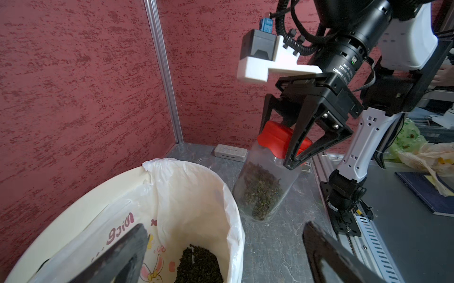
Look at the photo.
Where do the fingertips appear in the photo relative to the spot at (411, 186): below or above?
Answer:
The fingertips appear below the spot at (411, 186) in the photo.
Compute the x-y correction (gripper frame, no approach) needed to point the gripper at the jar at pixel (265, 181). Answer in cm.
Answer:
Move the gripper 5.3 centimetres right and 5.2 centimetres down.
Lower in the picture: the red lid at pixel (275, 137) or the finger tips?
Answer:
In the picture, the finger tips appear lower than the red lid at pixel (275, 137).
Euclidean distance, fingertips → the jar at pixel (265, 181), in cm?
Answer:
I estimate 12.7 centimetres.
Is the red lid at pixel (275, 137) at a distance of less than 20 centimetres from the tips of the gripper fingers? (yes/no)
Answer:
yes
